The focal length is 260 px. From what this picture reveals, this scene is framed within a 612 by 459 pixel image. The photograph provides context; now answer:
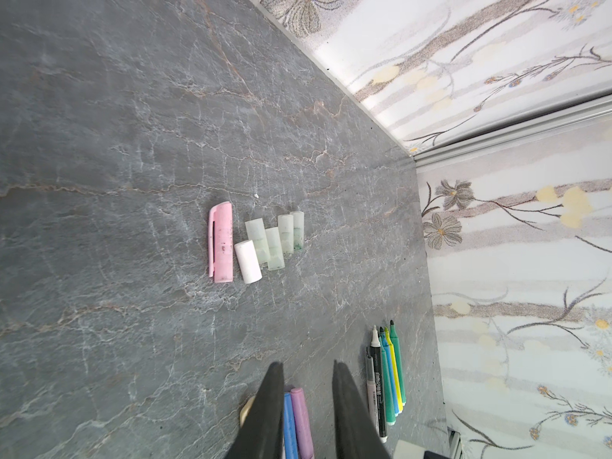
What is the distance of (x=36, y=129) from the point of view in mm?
130

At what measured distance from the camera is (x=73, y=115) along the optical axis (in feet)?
0.467

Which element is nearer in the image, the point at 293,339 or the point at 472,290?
the point at 293,339

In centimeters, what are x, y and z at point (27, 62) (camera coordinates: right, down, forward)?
(-14.0, -7.9, 13.1)

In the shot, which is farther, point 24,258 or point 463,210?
point 463,210

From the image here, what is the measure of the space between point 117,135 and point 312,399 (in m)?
0.268

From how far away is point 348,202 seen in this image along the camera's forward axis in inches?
14.93

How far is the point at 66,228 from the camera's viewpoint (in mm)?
134

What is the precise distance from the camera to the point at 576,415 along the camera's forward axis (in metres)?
0.563

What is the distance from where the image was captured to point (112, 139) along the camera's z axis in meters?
0.155

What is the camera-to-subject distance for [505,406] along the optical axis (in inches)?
25.18

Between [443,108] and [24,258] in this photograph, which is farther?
[443,108]

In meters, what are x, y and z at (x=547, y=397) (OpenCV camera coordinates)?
(0.565, 0.370, 0.593)

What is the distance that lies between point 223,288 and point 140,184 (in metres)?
0.089

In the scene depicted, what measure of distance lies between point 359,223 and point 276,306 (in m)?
0.206

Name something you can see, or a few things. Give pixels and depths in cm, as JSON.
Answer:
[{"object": "pink cap", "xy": [222, 242], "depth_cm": 19.2}]

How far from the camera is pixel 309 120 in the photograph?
1.066ft

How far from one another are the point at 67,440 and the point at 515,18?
0.623m
